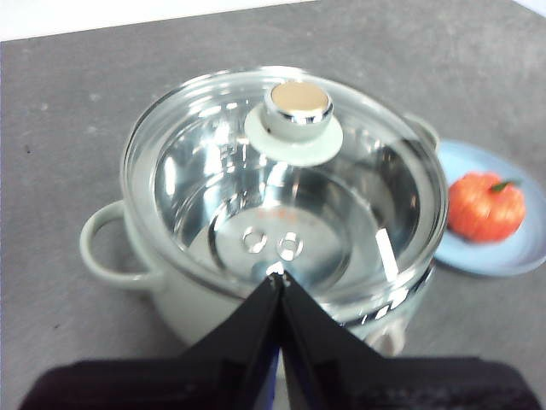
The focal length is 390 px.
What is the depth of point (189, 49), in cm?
65.0
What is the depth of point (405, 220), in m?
0.29
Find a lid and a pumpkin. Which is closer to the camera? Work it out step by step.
Lid: pixel (294, 129), depth ≈ 24.6 cm
Pumpkin: pixel (486, 206), depth ≈ 39.2 cm
Comparison: 24.6 < 39.2
Closer to the camera: lid
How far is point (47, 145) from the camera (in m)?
0.49
